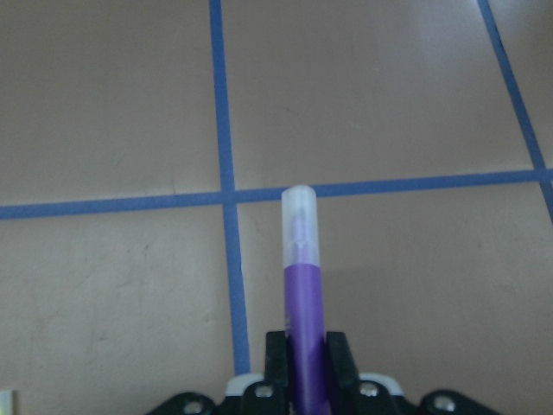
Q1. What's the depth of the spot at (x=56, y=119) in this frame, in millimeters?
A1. approximately 298 millimeters

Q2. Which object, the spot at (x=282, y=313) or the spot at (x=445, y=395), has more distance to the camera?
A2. the spot at (x=282, y=313)

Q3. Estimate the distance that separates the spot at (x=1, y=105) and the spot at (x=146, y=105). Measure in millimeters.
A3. approximately 108 millimeters

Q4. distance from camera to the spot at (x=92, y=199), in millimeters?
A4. approximately 280 millimeters

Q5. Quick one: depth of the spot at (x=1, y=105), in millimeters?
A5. approximately 299 millimeters

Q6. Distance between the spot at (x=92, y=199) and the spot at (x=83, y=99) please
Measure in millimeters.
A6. approximately 83 millimeters

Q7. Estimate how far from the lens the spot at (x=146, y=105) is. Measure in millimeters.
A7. approximately 307 millimeters

